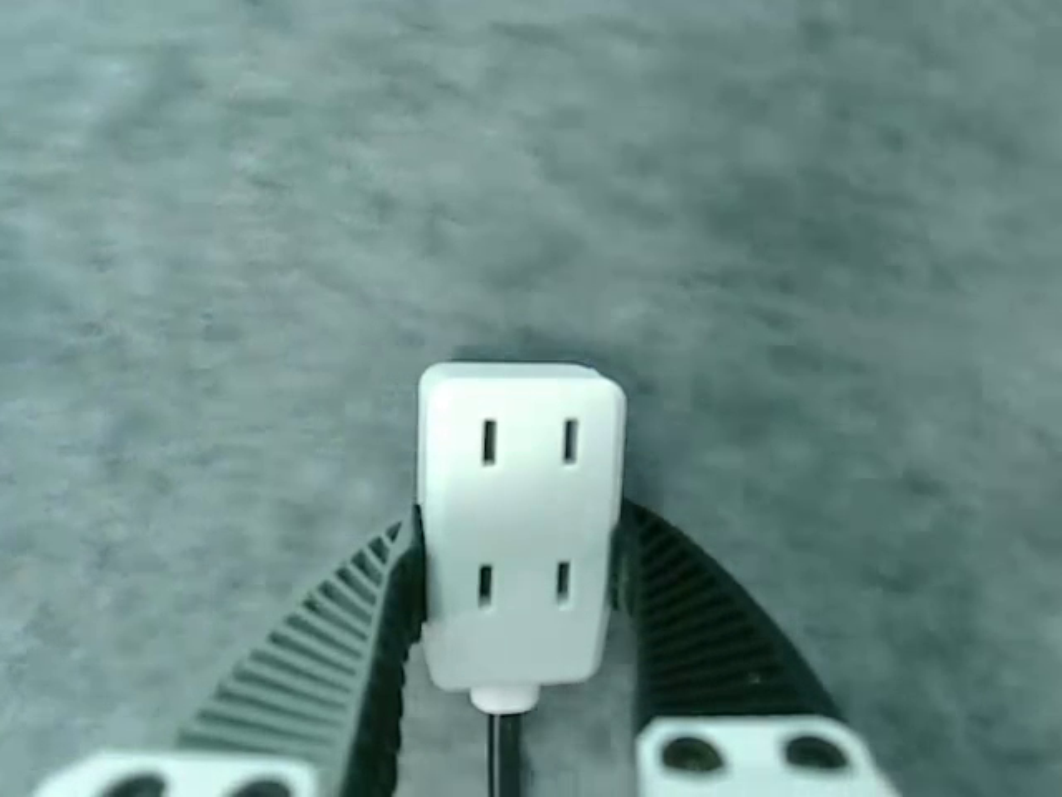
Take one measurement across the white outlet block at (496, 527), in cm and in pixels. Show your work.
True size ≈ 2.9 cm
Edges: (424, 526), (615, 529)
Size in pixels = √((615 - 424)² + (529 - 526)²) = 191 px
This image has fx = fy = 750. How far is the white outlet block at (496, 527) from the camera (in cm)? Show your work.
Distance = focal length × true size / size in pixels = 750 × 2.9 / 191 = 11.4 cm
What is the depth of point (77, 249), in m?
0.138
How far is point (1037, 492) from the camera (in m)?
0.153
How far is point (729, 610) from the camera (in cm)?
9.5
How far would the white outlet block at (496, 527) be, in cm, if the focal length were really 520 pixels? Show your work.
Distance = focal length × true size / size in pixels = 520 × 2.9 / 191 = 7.9 cm
